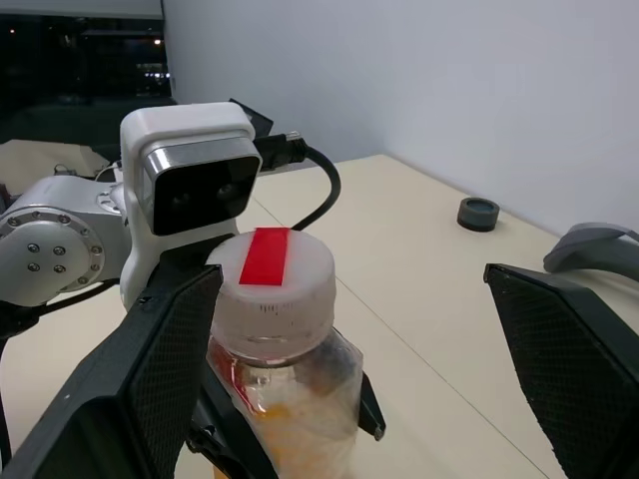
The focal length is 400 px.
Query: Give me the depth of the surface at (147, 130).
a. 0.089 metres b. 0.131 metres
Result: b
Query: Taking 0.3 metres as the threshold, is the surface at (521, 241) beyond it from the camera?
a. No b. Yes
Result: b
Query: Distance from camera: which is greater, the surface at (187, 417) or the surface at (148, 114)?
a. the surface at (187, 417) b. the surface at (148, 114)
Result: b
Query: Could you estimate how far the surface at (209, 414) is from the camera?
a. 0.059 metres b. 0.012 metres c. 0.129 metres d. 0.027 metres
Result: c
